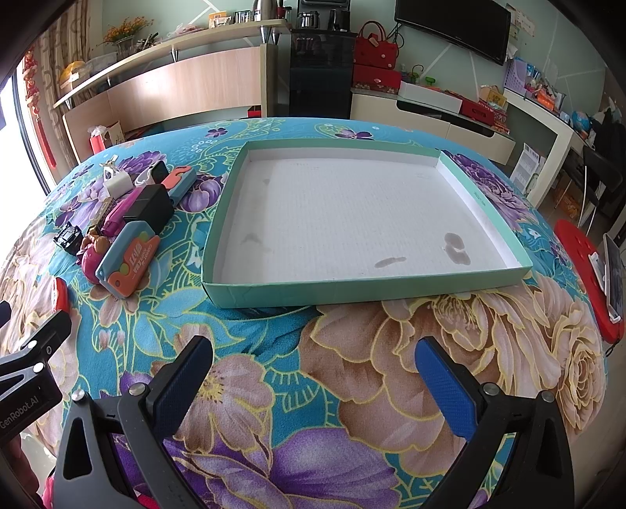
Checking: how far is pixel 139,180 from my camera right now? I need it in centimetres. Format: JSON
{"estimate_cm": 25.8}
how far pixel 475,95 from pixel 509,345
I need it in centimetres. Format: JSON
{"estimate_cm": 209.1}
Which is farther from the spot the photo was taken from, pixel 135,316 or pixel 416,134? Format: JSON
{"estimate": "pixel 416,134"}
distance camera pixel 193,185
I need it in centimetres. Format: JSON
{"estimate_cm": 27.1}
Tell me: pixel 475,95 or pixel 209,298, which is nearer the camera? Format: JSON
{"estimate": "pixel 209,298"}
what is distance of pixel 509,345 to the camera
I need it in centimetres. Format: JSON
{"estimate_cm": 14.1}
